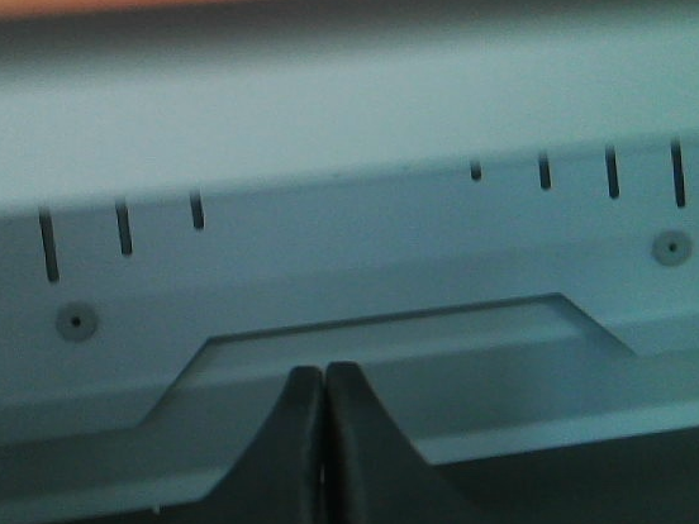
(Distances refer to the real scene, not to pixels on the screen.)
1. how far point (10, 280) from point (626, 301)
0.840 m
2. I need to know: is point (10, 280) over 0.4 m from the camera? (Y/N)
Y
3. Depth estimate for point (114, 325), please.
0.824 m
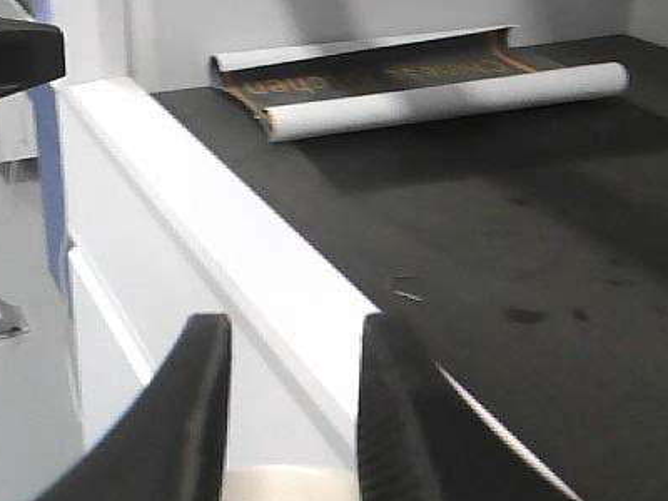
4. how far point (428, 500) from point (388, 144)
0.711 m
5. I need to know: is point (373, 399) over 0.2 m from the camera? (Y/N)
N
6. Depth estimate for point (520, 386), please.
0.478 m
